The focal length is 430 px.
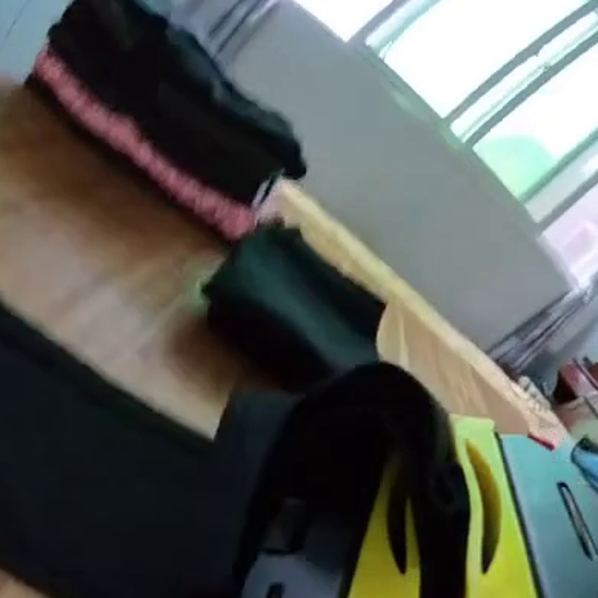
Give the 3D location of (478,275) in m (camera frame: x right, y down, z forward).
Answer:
(1.665, -0.273, 3.912)

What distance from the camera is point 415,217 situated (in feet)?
12.497

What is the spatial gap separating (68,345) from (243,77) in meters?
3.479

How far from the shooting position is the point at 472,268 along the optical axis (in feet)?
12.794

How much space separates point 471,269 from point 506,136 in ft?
4.265

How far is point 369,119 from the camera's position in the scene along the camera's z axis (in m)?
3.590

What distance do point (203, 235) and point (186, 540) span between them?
89.0cm

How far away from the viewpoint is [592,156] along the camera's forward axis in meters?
3.527

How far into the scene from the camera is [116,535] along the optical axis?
41.1cm

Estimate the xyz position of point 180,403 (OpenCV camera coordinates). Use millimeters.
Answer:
(-189, 152, 669)

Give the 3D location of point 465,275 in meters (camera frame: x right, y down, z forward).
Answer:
(1.529, -0.264, 3.928)

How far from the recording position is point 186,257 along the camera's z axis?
1057mm

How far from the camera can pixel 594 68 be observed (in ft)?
10.662

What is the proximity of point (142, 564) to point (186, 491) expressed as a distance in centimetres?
12.5

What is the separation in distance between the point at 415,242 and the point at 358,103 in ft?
4.281

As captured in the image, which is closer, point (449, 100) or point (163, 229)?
point (163, 229)

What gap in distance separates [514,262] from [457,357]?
2037 millimetres

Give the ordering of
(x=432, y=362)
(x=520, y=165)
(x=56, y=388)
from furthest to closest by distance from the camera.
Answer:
(x=520, y=165) → (x=432, y=362) → (x=56, y=388)

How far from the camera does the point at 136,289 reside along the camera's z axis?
2.716 feet

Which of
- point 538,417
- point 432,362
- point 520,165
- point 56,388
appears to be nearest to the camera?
point 56,388

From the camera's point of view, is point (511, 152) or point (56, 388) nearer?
point (56, 388)

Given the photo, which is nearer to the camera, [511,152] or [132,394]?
[132,394]

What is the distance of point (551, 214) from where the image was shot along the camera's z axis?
3788 mm
